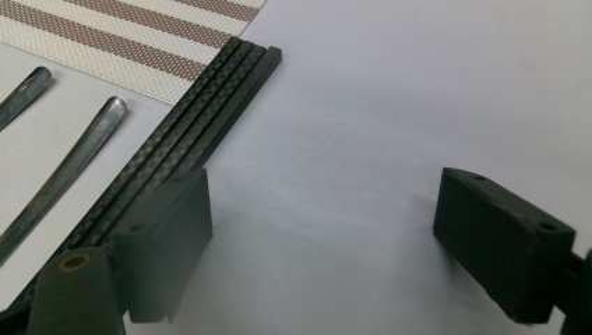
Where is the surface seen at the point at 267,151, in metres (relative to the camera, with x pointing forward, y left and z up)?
(0.119, 0.011, 0.006)

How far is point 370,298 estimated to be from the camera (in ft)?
0.31

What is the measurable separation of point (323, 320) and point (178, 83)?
11.2 cm

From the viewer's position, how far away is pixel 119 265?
6.2 cm

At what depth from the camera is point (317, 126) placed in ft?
0.41

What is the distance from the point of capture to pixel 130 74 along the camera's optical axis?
13.7 centimetres

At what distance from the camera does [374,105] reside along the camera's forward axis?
0.421ft

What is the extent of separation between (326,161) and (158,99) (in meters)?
0.08

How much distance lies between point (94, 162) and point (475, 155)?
0.15 m

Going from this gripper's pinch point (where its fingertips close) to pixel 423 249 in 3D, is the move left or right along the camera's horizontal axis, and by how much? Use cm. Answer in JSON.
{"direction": "right", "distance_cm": 3.4}

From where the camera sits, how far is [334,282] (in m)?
0.10

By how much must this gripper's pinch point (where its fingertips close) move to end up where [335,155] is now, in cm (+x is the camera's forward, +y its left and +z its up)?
(0.5, -0.7, 1.3)

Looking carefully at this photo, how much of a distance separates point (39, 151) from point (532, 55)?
0.22m

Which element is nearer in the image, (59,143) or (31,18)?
(59,143)

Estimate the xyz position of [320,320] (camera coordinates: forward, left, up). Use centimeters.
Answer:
(9.1, -0.8, -4.6)

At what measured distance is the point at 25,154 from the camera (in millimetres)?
119

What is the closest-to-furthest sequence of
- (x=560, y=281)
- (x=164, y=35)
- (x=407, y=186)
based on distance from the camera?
1. (x=560, y=281)
2. (x=407, y=186)
3. (x=164, y=35)

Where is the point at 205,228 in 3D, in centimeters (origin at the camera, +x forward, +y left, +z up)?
(9.9, 2.9, -2.0)

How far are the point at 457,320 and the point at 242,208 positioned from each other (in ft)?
0.25

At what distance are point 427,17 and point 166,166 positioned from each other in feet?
0.47

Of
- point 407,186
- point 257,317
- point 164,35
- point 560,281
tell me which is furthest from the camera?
point 164,35

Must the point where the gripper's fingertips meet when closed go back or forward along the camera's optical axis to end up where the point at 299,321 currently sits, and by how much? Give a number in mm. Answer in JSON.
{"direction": "back", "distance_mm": 22}

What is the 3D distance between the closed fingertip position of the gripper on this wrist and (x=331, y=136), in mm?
23

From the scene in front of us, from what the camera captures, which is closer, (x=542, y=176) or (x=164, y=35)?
(x=542, y=176)

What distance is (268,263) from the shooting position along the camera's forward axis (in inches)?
3.89

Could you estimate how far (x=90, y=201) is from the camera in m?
0.11

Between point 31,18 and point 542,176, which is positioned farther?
point 31,18
